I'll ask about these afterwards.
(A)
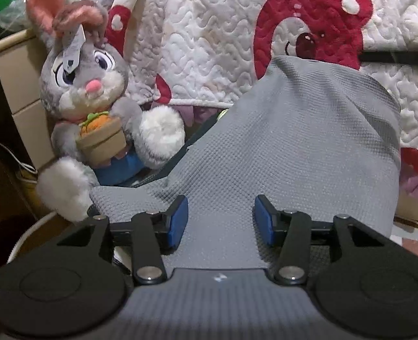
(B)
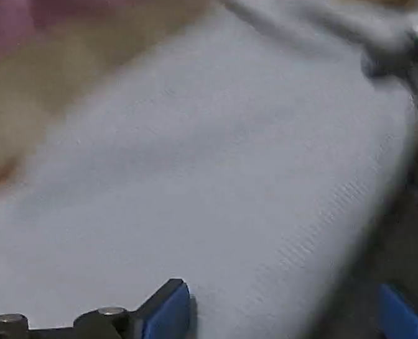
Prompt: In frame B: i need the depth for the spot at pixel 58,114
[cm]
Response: Roughly 30.3 cm.

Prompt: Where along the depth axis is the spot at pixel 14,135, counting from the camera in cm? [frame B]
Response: Roughly 29.2 cm.

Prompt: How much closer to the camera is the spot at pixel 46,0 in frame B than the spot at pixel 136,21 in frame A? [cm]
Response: 18.9 cm.

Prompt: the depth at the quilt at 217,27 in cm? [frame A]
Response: Roughly 39.6 cm.

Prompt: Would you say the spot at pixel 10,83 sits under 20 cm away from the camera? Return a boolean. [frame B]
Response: False

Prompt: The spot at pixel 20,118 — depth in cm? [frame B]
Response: Roughly 28.8 cm.

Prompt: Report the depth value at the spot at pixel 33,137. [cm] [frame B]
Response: Roughly 30.0 cm.

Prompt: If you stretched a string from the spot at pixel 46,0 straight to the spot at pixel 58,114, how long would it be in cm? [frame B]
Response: Roughly 7.9 cm.

